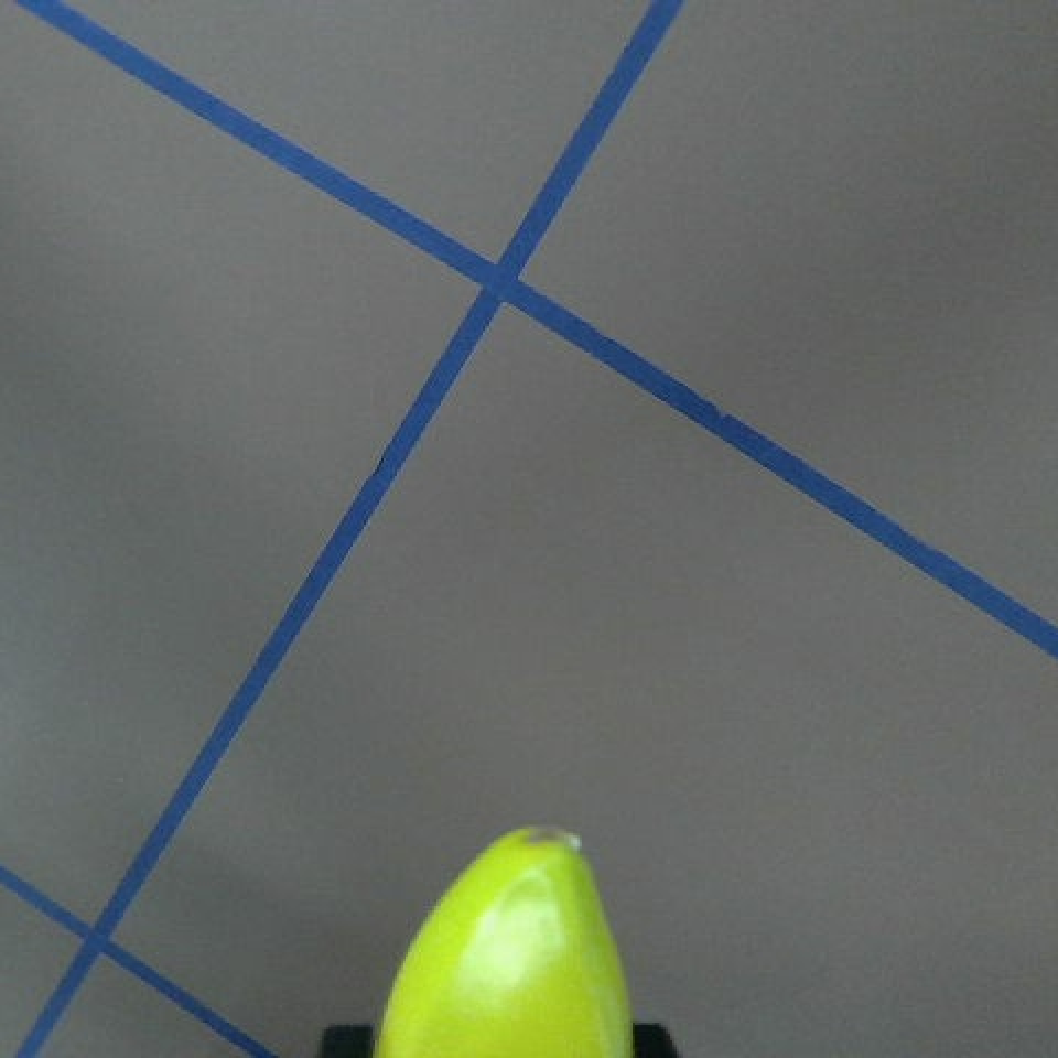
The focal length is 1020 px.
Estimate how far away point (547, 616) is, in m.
0.44
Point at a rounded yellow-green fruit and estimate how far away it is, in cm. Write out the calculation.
Pixel: (510, 970)
Endpoints: (413, 942), (613, 942)
Size in the image = 613 - 413 = 200 px
Physical size: about 2.9 cm
Distance from the camera = focal length * physical size / size in the image = 1020 * 2.9 / 200 = 14.8 cm
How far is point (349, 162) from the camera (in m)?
0.41
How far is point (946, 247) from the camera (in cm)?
37.6
